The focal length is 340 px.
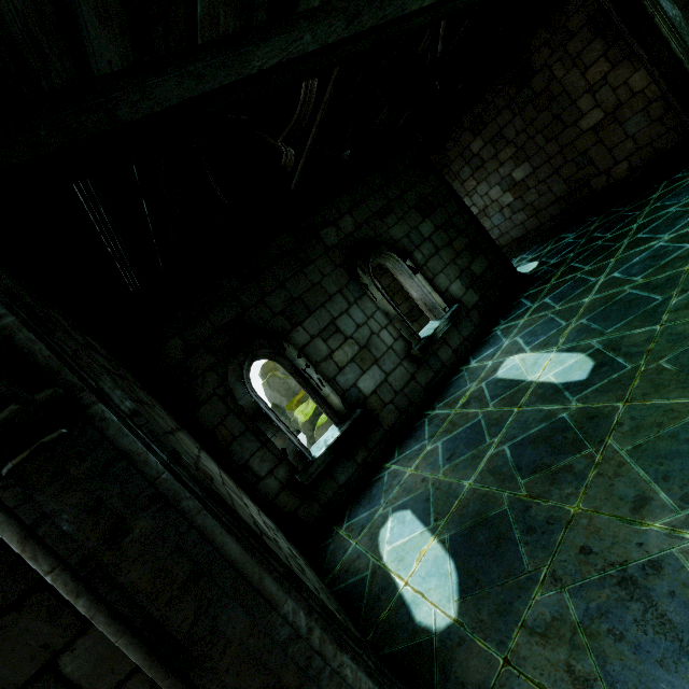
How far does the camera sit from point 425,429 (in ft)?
19.0

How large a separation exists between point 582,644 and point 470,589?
92 centimetres

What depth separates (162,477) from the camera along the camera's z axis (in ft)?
5.52

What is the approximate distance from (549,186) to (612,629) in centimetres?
1036

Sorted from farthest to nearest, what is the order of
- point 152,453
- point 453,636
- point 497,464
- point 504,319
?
1. point 504,319
2. point 497,464
3. point 453,636
4. point 152,453

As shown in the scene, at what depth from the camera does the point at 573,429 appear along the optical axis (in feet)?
11.6

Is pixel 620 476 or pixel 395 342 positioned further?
pixel 395 342

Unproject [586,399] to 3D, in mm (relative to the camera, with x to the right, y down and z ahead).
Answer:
(2627, 603, 3744)

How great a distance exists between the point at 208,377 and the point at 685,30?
35.0 feet

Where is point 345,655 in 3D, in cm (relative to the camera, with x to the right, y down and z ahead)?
(0, 167, 185)

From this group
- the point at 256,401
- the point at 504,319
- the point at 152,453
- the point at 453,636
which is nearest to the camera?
the point at 152,453

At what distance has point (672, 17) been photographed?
6.35m

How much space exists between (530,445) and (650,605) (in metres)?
1.83

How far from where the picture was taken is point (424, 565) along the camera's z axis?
345cm

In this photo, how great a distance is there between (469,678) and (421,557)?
47.4 inches

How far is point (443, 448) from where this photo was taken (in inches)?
195

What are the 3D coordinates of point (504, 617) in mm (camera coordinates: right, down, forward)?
(1176, 2008, 2535)

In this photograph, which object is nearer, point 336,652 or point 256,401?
point 336,652

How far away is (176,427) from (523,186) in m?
10.8

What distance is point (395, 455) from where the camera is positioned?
5.78 metres

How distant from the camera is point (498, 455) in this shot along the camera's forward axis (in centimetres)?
399

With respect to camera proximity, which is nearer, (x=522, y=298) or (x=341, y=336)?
(x=341, y=336)

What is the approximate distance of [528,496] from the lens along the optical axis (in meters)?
3.25
